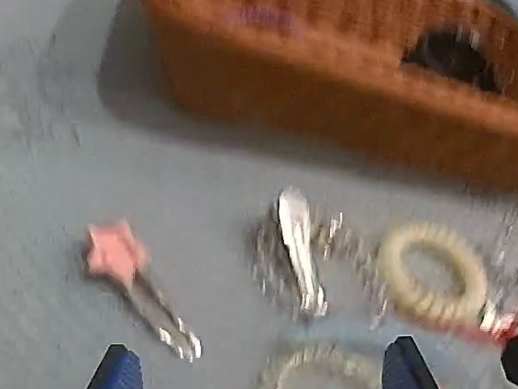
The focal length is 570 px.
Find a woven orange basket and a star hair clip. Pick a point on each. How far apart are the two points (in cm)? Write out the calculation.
Woven orange basket: pixel (339, 27), depth ≈ 39.1 cm
Star hair clip: pixel (115, 255), depth ≈ 18.8 cm
Offset across the image ≈ 18.2 cm
Depth offset = 39.1 - 18.8 = 20.3 cm
Distance = √(offset across the image² + depth offset²) = √(18.2² + 20.3²) = 27.3 cm
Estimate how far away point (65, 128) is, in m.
0.244
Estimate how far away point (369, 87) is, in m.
0.235
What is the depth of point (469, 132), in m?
0.271
